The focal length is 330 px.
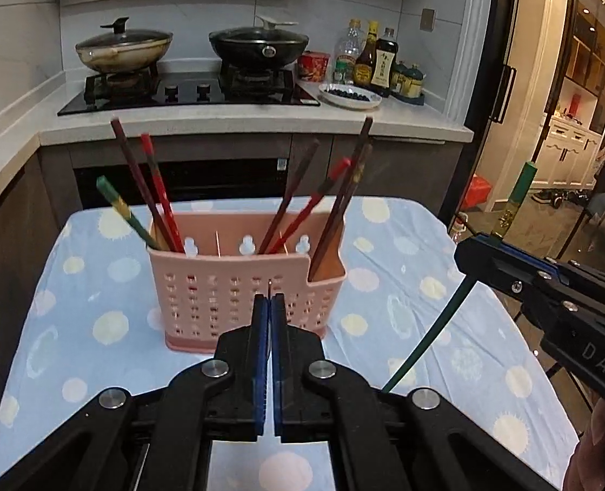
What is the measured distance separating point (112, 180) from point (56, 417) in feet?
2.28

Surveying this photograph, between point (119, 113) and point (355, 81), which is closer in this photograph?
point (119, 113)

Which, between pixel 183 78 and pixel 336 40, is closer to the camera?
pixel 183 78

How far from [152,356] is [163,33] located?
975mm

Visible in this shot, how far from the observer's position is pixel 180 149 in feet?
2.55

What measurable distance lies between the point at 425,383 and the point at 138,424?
367 mm

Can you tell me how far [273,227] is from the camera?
1.061 ft

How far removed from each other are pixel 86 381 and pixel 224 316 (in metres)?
0.17

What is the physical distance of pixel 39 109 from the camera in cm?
71.0

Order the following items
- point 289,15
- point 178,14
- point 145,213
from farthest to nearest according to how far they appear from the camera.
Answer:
point 289,15
point 178,14
point 145,213

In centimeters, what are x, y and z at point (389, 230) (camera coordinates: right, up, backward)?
(15.6, 2.5, -58.5)

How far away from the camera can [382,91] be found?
1127mm

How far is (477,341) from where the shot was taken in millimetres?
412

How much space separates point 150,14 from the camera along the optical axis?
3.069 feet

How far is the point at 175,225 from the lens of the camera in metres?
0.30

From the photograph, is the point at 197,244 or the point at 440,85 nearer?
the point at 197,244

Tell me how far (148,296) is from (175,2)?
3.786 feet

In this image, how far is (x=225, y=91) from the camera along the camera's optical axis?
2.998 feet

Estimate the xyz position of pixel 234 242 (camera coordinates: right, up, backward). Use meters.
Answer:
(-0.068, 0.002, -0.333)

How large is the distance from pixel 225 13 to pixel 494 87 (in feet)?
3.42

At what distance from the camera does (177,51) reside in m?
1.07

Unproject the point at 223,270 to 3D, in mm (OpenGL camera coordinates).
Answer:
(-65, -21, -270)

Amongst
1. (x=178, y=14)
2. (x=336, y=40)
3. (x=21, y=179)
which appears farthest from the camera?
(x=336, y=40)
